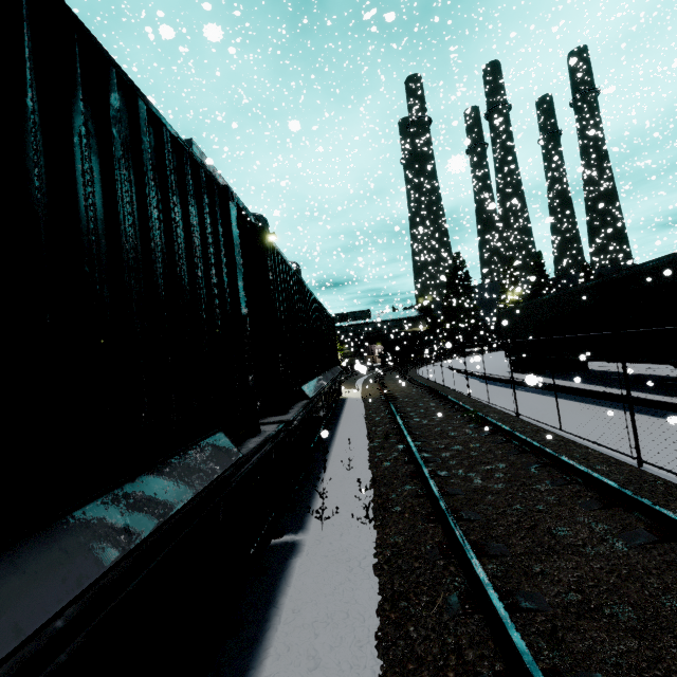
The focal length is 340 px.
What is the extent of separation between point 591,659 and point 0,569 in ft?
10.7

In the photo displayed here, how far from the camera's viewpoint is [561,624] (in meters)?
2.52

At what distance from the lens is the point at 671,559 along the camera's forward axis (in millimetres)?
3053

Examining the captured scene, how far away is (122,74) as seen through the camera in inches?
81.7

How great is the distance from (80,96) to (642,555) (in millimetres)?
5447

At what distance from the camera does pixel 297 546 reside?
3.88 meters

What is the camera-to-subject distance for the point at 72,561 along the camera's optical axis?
4.00ft

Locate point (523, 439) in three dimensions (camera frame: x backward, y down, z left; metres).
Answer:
(-6.46, 1.93, -3.52)

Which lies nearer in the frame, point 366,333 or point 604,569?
point 604,569

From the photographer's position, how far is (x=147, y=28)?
29.2 ft

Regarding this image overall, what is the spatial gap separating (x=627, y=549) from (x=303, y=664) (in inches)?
125

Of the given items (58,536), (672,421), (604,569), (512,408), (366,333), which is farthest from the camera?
(366,333)

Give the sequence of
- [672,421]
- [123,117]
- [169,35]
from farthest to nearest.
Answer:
[672,421] → [169,35] → [123,117]

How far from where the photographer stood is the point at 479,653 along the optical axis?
7.71 feet

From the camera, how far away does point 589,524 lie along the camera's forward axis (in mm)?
3750

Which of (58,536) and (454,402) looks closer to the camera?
(58,536)

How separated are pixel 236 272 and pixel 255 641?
10.5ft

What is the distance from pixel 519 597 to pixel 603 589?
27.9 inches

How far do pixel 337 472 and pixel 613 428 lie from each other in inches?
285

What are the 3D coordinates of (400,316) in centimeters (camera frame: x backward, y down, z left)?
(-6331, -406, -1157)

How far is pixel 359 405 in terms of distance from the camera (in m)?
14.4

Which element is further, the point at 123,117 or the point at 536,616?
the point at 536,616

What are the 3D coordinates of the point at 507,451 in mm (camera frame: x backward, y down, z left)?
(-6402, 2131, -3191)
